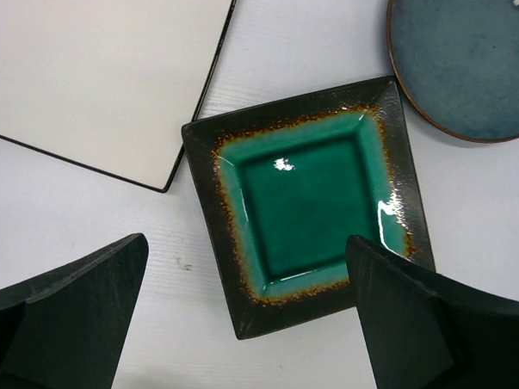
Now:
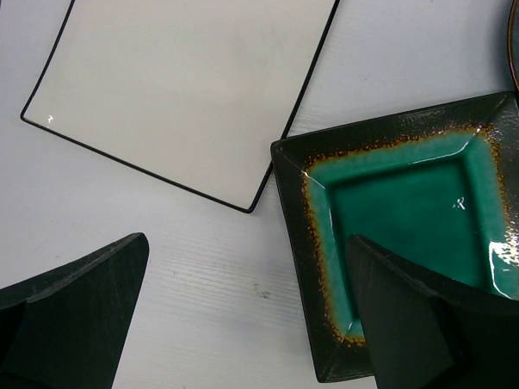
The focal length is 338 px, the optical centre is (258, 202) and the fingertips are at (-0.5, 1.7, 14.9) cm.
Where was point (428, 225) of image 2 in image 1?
[328, 195]
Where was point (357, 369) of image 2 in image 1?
[272, 325]
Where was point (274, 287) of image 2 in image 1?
[195, 259]
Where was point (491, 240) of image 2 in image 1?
[379, 205]
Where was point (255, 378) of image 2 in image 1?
[182, 342]
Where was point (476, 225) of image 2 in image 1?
[368, 193]
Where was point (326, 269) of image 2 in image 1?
[240, 240]
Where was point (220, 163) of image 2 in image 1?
[135, 146]
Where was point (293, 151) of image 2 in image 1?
[203, 133]
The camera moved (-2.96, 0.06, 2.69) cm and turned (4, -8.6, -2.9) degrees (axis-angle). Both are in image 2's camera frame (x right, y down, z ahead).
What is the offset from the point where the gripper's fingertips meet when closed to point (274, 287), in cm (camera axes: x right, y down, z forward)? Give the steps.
Same point in image 1: (195, 259)
Lens distortion: small
Without the rotation = (195, 259) rotated by (-4, 8.6, 2.9) degrees = (243, 280)
Parallax in x = 243 - 274 = -31 px
Pixels from centre = 243 - 258 = -15 px
Depth = (focal length * move right - pixels from centre * move ahead) / parallax = (338 * (-2.96) - (-15) * 2.69) / (-31) = (-1000.48 - (-40.35)) / (-31) = -960.13 / (-31) = 31.0 cm
Right of the camera = (x - centre x) * depth / focal length = (274 - 258) * 31.0 / 338 = 1.5 cm
Down from the camera = (y - centre y) * depth / focal length = (287 - 202) * 31.0 / 338 = 7.8 cm
Offset = (right, down, depth) - fingertips = (1.5, 7.8, 31.0) - (-0.5, 1.7, 14.9) = (2.0, 6.1, 16.1) cm
Between the fingers? no
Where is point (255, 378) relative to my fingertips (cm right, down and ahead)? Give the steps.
Same point in image 1: (182, 342)
Lens distortion: small
Without the rotation = (182, 342) rotated by (-4, 8.6, 2.9) degrees = (225, 364)
Parallax in x = 225 - 255 = -30 px
Pixels from centre = 225 - 258 = -33 px
Depth = (focal length * move right - pixels from centre * move ahead) / parallax = (338 * (-2.96) - (-33) * 2.69) / (-30) = (-1000.48 - (-88.77)) / (-30) = -911.71 / (-30) = 30.4 cm
Right of the camera ≈ -0.3 cm
Down from the camera ≈ 16.0 cm
Offset = (right, down, depth) - fingertips = (-0.3, 16.0, 30.4) - (-0.5, 1.7, 14.9) = (0.2, 14.3, 15.5) cm
Between the fingers? no
